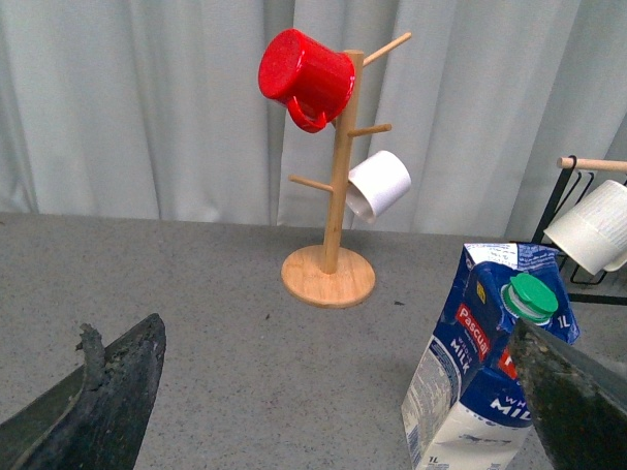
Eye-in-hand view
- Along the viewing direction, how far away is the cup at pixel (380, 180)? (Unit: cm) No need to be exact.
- ~49 cm
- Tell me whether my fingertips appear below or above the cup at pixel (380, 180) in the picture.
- below
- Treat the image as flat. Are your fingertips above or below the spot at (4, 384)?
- above
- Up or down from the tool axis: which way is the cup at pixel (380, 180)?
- down
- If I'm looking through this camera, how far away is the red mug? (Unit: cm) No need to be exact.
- ~37 cm
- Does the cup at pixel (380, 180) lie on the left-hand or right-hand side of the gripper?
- right
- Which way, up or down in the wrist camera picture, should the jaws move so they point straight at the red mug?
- up
